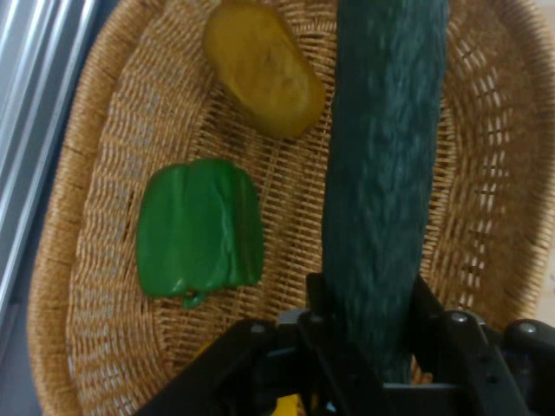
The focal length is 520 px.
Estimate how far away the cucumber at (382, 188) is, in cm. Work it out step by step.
True size ≈ 2.9 cm
Opposite edges: (325, 184), (430, 192)
Size in the image = √((430 − 325)² + (192 − 184)²) = 105 px
Depth = focal length × true size / size in the image = 520 × 2.9 / 105 = 14.4 cm
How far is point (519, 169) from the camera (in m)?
0.267
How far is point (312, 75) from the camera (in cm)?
30.1
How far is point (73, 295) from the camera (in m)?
0.331
